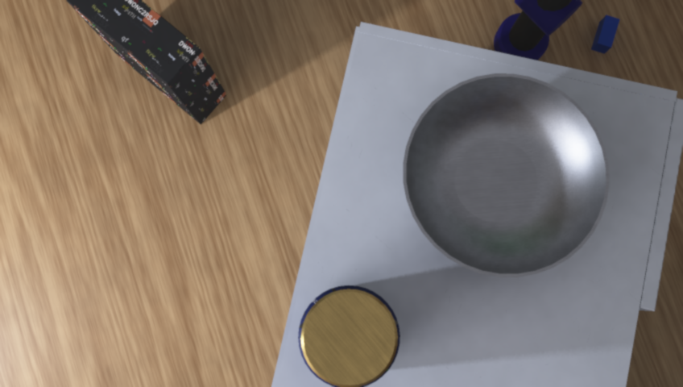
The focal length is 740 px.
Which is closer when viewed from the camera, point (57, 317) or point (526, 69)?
point (526, 69)

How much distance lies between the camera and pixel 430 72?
725 millimetres

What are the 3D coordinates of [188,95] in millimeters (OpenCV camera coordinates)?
(-197, -126, 949)

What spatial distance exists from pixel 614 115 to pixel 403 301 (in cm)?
27.4

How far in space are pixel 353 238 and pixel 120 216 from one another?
48.0 cm

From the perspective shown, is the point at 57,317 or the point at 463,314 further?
the point at 57,317

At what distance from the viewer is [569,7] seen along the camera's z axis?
2.953 ft

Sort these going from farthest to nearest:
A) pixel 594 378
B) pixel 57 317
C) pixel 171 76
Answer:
pixel 57 317 → pixel 171 76 → pixel 594 378

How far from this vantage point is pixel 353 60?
0.726 metres

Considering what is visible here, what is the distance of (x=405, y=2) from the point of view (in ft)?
3.597

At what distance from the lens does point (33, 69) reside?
108.3 cm

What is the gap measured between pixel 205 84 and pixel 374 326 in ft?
1.708

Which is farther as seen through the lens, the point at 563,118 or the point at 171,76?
the point at 171,76

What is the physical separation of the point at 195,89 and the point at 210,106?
96 mm

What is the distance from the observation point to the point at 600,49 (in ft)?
3.529

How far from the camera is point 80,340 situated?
3.376 ft

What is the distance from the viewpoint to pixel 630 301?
0.694 meters

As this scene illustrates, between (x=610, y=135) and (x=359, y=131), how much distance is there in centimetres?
24.3

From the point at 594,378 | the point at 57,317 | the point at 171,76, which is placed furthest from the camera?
the point at 57,317

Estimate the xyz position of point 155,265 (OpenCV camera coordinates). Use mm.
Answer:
(-263, 102, 1043)

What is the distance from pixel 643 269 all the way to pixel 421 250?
211 millimetres

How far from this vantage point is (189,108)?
984 mm

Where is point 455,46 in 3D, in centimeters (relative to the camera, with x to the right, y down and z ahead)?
(11.3, -14.5, 72.8)
